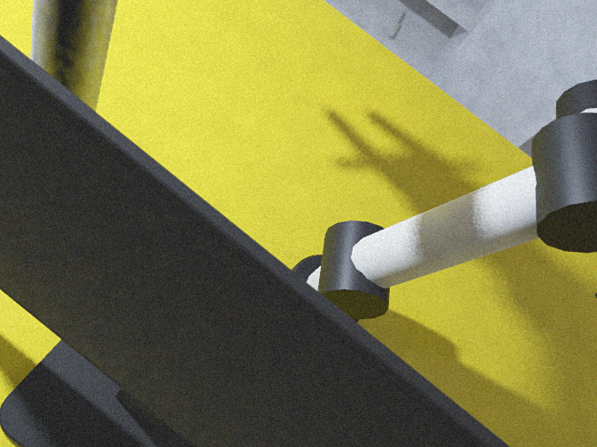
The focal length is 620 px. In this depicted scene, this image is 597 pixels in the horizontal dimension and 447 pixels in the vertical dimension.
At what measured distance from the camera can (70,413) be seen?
61.5 cm

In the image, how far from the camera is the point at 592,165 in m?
0.482

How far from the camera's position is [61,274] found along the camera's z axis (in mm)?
441

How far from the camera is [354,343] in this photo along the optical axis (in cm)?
29.2

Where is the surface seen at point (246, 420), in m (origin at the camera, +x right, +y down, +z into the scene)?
(-0.037, 0.141, 0.442)

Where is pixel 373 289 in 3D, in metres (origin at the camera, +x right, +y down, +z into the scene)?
(0.079, 0.069, 0.658)

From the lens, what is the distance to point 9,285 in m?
0.532

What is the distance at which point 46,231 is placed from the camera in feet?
1.312

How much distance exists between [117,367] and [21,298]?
0.108m

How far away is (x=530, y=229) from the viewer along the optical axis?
53.4 centimetres

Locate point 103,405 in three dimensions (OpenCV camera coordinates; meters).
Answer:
(-0.201, 0.188, 0.631)

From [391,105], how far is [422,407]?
762 mm

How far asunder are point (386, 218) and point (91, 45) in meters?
0.573

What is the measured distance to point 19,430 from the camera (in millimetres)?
590

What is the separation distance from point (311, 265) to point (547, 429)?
1.286 ft

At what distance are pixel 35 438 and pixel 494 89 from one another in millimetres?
1403

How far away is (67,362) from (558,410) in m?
0.647

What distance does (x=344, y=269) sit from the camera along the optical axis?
666mm
